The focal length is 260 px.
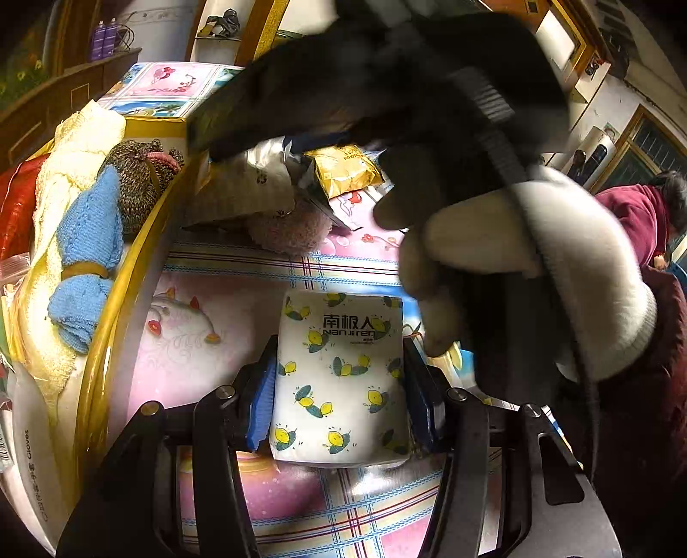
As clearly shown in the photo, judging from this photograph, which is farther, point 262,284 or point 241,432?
point 262,284

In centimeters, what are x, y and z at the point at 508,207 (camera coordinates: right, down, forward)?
(4.6, -2.0, 6.0)

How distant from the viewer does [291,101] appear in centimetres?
6.4

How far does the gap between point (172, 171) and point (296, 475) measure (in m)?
0.183

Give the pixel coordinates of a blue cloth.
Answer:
[89,232]

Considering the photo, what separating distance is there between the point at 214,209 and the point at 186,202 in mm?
20

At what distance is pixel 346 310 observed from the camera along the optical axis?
4.40 inches

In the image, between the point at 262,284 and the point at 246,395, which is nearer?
the point at 246,395

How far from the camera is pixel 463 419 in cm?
6.4

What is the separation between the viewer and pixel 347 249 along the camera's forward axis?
0.191 meters

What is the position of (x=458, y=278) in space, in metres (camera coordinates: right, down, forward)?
(0.043, -0.001, 0.089)

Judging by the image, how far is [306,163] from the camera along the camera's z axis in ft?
0.541

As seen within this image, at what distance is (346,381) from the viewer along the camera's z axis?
9.7cm

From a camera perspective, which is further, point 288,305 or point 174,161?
point 174,161

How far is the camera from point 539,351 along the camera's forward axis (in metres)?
0.069

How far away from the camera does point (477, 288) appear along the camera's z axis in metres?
0.083

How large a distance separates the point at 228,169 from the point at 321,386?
13.1 centimetres

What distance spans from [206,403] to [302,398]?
0.121ft
